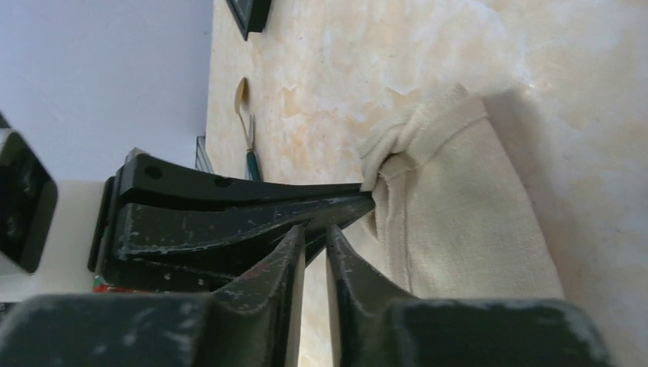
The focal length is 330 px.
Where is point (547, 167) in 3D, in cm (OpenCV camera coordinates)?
(8.5, -0.7, 12.4)

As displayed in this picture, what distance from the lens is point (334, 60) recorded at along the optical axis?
0.242m

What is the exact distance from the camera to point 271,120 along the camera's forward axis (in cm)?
35.1

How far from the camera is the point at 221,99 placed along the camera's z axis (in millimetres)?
517

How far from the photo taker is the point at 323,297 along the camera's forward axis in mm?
285

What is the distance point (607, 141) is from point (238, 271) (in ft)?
0.543

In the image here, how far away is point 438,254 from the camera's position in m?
0.154

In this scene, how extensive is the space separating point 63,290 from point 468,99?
179 mm

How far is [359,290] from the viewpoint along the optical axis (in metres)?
0.078

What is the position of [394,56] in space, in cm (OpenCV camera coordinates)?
(4.0, -7.4, 18.9)

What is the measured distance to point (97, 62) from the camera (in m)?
0.543

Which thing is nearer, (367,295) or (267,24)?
(367,295)

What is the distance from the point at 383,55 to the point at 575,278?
0.484 ft

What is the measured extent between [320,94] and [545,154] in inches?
6.86

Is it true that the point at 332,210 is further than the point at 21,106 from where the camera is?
No

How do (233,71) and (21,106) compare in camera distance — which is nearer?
(233,71)

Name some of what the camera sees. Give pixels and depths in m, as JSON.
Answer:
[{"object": "teal handle", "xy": [253, 162], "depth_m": 0.392}, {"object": "cloth", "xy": [458, 222], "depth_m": 0.144}, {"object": "tan-headed stick", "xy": [244, 99], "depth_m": 0.425}]

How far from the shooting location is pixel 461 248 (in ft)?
0.470
